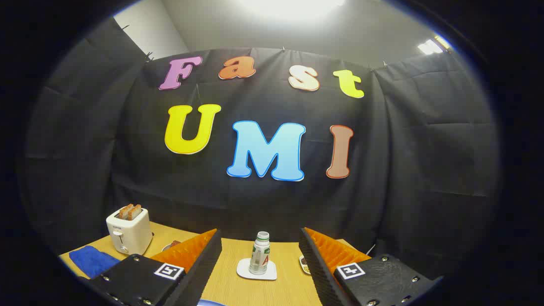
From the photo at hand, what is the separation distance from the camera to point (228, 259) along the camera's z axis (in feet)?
1.628

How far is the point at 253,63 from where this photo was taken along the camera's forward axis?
0.803 m

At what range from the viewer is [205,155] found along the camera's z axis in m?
0.729

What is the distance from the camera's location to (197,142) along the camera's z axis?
732mm

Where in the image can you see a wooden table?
(280, 300)

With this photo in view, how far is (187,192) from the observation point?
70.5cm

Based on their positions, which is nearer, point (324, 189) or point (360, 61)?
point (324, 189)

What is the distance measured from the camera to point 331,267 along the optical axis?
68mm

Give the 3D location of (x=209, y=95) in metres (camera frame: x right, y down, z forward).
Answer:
(-0.322, -0.354, 0.764)

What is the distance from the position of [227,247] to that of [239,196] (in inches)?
11.29

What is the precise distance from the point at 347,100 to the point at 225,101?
64.9 cm

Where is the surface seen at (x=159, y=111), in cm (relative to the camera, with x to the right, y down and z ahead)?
(-63.2, -29.2, 74.1)

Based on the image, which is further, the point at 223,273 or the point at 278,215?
the point at 278,215

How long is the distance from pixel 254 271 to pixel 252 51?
1238 mm

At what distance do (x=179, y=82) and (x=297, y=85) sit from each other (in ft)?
2.215

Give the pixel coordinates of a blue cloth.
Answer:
(91,261)

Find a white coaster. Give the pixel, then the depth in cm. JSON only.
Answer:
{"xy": [243, 269], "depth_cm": 42.5}

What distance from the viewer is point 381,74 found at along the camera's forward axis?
2.552ft

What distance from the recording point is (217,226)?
696 mm

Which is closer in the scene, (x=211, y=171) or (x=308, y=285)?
(x=308, y=285)

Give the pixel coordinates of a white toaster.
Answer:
(129, 229)
